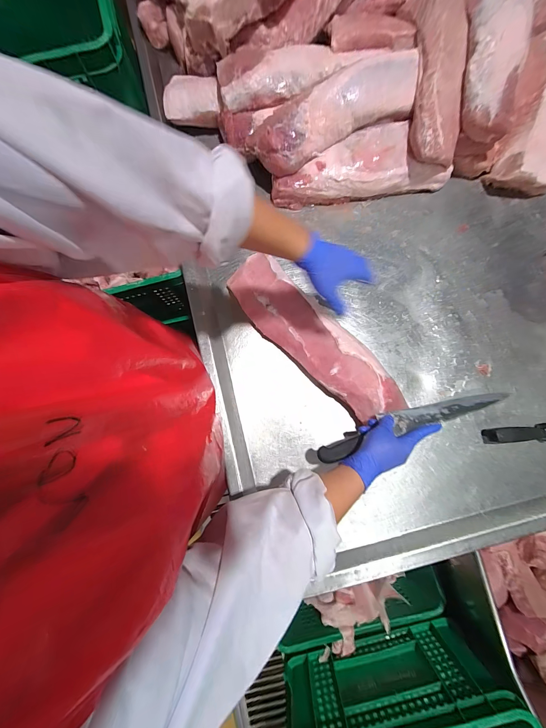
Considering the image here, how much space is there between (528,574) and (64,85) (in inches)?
61.57

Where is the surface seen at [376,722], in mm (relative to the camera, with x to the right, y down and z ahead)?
(228, 791, 605)

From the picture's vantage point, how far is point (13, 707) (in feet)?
0.41

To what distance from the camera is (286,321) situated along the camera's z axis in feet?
1.87

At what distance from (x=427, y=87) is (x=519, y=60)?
18.3 centimetres

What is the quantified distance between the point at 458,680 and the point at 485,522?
18.44 inches

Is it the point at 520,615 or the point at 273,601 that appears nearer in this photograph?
the point at 273,601

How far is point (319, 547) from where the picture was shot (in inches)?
13.83

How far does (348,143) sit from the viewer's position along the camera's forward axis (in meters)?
0.64

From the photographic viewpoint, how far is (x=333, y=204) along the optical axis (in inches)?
27.37

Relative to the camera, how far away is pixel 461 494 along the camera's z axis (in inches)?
21.37

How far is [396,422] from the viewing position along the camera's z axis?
0.51m

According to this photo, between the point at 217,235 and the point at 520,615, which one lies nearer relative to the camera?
the point at 217,235

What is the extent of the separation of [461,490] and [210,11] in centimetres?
111.1

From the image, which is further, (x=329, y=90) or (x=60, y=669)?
(x=329, y=90)

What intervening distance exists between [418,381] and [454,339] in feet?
0.43

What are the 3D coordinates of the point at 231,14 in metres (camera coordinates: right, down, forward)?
(-0.091, -0.764, 0.600)

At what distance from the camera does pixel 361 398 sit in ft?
1.77

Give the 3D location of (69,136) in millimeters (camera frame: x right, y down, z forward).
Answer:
(-153, -171, 206)

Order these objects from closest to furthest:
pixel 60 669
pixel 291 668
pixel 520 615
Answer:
pixel 60 669
pixel 291 668
pixel 520 615

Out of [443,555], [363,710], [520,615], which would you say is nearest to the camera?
[443,555]

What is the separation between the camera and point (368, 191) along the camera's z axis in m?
0.67

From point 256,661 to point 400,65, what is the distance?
1060 mm
